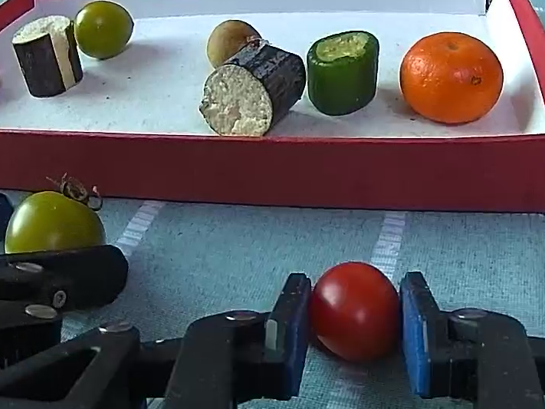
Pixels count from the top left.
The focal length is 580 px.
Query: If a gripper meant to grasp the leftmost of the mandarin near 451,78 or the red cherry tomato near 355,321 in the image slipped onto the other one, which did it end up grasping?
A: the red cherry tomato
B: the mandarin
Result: B
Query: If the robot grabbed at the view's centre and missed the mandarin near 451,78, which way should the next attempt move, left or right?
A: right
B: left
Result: A
